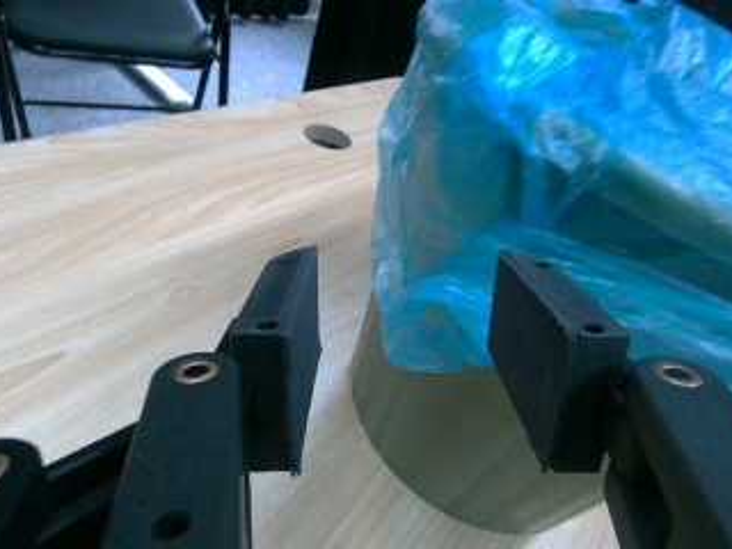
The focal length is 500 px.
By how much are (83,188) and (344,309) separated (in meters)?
0.205

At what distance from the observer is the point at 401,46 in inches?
60.35

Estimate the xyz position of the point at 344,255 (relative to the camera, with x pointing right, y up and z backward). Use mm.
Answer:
(-17, 15, -376)

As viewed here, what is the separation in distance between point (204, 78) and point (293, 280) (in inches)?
52.17

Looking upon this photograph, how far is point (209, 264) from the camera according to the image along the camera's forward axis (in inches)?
12.97

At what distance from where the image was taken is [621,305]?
0.421ft

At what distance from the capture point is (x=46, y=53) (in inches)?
34.78

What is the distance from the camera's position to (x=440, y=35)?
155 mm

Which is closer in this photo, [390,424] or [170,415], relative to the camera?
[170,415]

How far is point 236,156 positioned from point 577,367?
1.327 feet

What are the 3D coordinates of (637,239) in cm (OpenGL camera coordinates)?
(7.5, 1.0, -13.7)

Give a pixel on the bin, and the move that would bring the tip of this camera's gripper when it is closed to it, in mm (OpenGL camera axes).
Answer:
(426,422), offset (18, -60, -113)

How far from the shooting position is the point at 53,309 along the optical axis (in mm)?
270

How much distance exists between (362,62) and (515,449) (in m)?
1.529

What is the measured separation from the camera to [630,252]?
0.134 meters

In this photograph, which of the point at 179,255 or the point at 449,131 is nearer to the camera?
the point at 449,131

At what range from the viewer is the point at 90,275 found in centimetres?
29.4

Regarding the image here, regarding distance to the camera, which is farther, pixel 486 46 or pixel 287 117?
pixel 287 117
